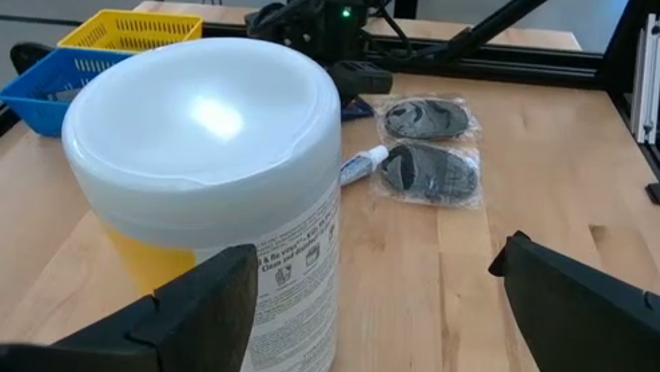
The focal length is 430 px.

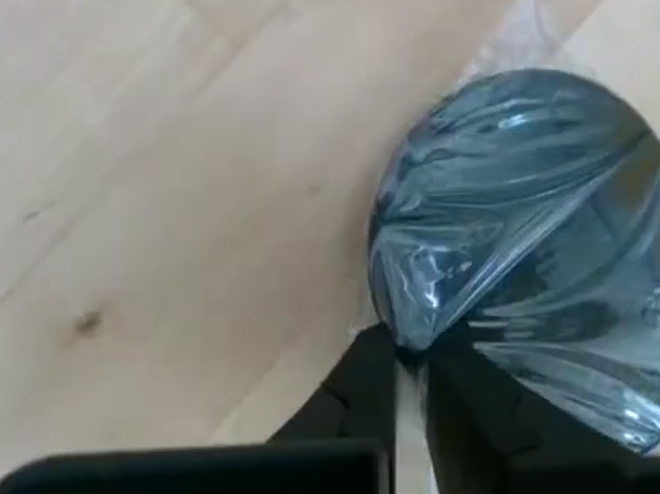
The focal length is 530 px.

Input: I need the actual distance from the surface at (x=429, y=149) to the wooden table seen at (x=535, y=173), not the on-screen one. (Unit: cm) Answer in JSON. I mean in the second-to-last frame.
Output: {"result_cm": 11.3}
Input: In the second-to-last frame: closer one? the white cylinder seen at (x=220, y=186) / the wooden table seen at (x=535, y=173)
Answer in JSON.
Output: {"result": "white cylinder"}
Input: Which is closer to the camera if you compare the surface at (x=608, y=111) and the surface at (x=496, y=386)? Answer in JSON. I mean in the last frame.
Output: {"result": "surface at (x=496, y=386)"}
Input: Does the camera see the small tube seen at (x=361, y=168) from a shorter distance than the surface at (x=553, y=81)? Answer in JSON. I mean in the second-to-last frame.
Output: {"result": true}
